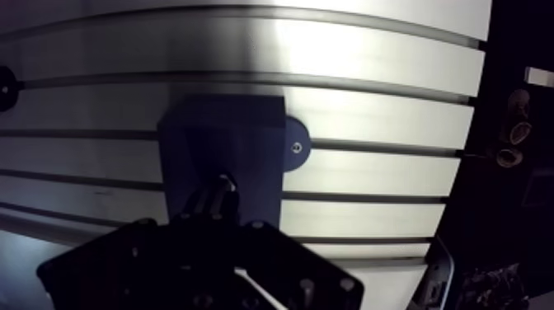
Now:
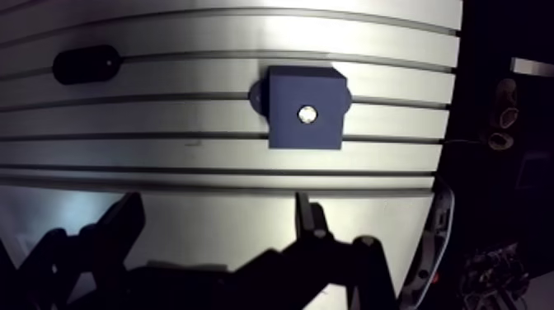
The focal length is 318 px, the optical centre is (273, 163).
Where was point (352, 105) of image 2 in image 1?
[312, 151]
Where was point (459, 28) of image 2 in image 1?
[485, 38]
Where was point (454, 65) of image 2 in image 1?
[474, 93]
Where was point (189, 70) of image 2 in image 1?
[88, 99]
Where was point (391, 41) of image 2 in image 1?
[378, 55]
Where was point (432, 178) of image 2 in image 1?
[427, 245]
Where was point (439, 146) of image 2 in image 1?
[442, 204]
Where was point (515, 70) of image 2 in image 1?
[529, 81]
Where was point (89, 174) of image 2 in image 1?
[11, 211]
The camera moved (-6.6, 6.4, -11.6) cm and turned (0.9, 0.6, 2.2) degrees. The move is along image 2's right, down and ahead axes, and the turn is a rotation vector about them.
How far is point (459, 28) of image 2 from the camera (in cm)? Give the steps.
Match in image 1: (485, 38)
Lens distortion: too large to triangulate
Estimated depth ≈ 32.3 cm
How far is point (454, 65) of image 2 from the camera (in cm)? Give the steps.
Match in image 1: (474, 93)
Lens distortion: too large to triangulate
Estimated depth ≈ 34.5 cm
